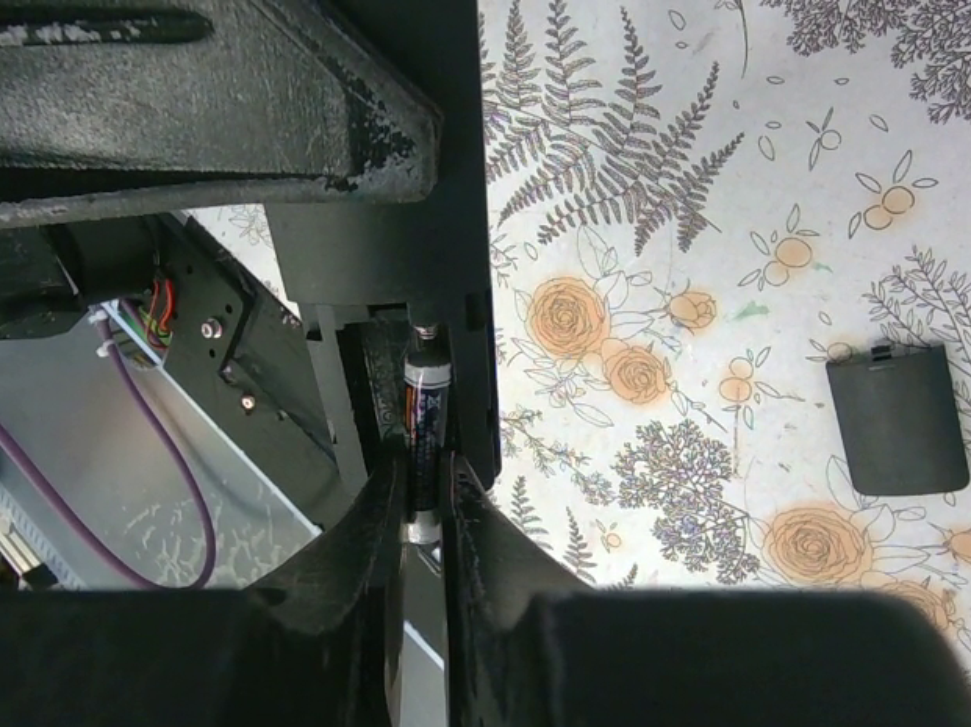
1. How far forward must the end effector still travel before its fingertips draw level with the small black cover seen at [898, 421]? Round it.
7 centimetres.
